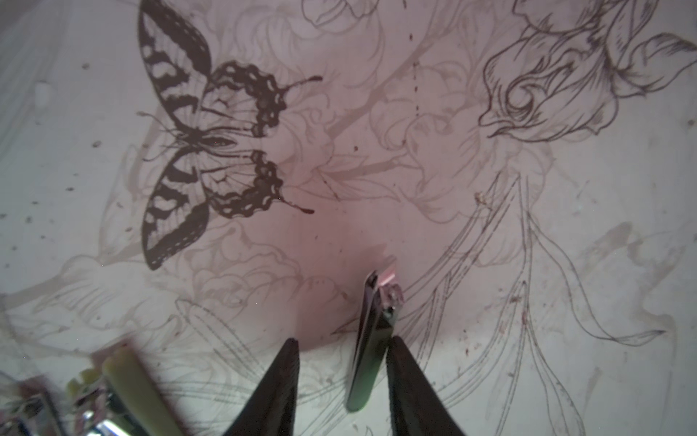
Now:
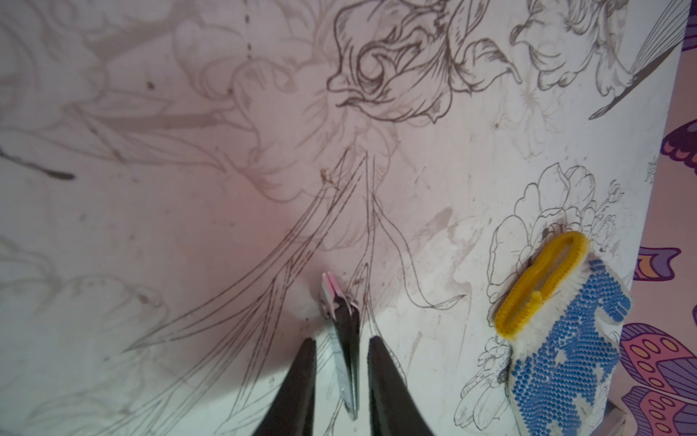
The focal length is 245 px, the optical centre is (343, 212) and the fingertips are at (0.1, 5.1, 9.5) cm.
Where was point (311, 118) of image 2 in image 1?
[465, 151]
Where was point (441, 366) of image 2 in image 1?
[635, 420]
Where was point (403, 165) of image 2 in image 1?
[561, 181]
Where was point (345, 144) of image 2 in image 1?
[497, 168]
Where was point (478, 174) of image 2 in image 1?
[667, 182]
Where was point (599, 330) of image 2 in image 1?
out of view
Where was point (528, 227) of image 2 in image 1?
out of view
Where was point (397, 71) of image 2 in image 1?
[548, 95]
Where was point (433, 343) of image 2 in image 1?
[618, 387]
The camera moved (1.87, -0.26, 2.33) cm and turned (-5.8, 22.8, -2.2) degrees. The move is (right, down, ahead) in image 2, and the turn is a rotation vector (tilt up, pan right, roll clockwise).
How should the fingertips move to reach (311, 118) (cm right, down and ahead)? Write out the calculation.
Match in image 1: (465, 151)
Lens distortion: small
With the camera's turn undone = (465, 151) rotated by (5.8, -22.8, 2.2) degrees = (363, 134)
Parallax in x = 363 − 311 = 52 px
Pixels from centre = 363 − 343 = 20 px
Depth = (focal length × move right − pixels from centre × move ahead) ÷ parallax = (245 × 1.87 − 20 × 2.33) ÷ 52 = (458.15 − 46.6) ÷ 52 = 411.55 ÷ 52 = 7.9 cm
Right of the camera ≈ -1.0 cm
Down from the camera ≈ -2.8 cm
Offset = (right, down, depth) − fingertips = (-1.0, -2.8, 7.9) − (0.1, 5.1, 9.5) = (-1.1, -7.9, -1.6) cm
Between the fingers? no
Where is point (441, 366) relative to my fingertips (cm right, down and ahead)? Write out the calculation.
Match in image 1: (635, 420)
Lens distortion: small
With the camera's turn undone = (635, 420) rotated by (5.8, -22.8, 2.2) degrees = (455, 340)
Parallax in y = 340 − 366 = -26 px
Pixels from centre = 340 − 212 = 128 px
Depth = (focal length × move down − pixels from centre × move ahead) ÷ parallax = (245 × (-0.26) − 128 × 2.33) ÷ (-26) = (-63.7 − 298.24) ÷ (-26) = -361.94 ÷ (-26) = 13.9 cm
Right of the camera ≈ 5.6 cm
Down from the camera ≈ 8.2 cm
Offset = (right, down, depth) − fingertips = (5.6, 8.2, 13.9) − (0.1, 5.1, 9.5) = (5.5, 3.1, 4.4) cm
Between the fingers? no
